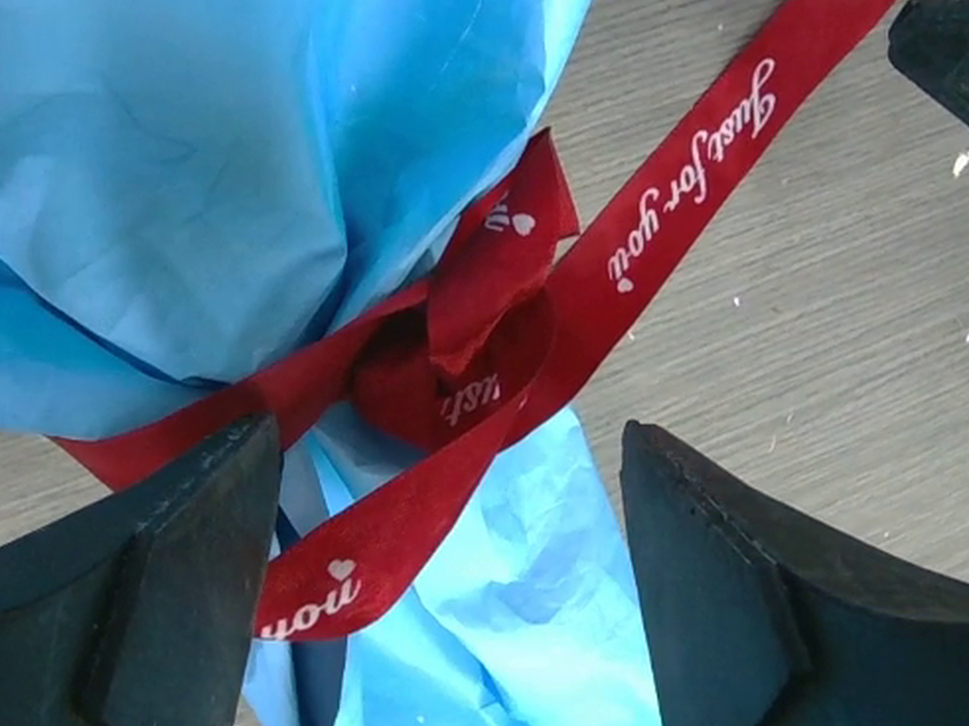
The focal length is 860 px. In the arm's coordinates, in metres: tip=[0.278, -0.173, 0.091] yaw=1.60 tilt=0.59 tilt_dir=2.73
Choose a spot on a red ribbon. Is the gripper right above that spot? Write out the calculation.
Red ribbon: at (470, 356)
Where the gripper would land: (428, 407)
Gap right in the image ≈ 0.006 m
Gap up in the image ≈ 0.012 m
Image right, in the arm's axes = (cos(yaw), sin(yaw)) = (cos(1.60), sin(1.60)) = (-0.029, 1.000)
Image up, in the arm's axes = (-sin(yaw), cos(yaw)) = (-1.000, -0.029)
Move = gap right · image right + gap up · image up = 0.006 · (-0.029, 1.000) + 0.012 · (-1.000, -0.029) = (-0.012, 0.006) m
New position = tip + move = (0.278, -0.173) + (-0.012, 0.006) = (0.266, -0.167) m
Length of the move = √((-0.012)² + 0.006²) = 0.013 m
Lined up (within 0.02 m)? 0.013 < 0.02, so yes
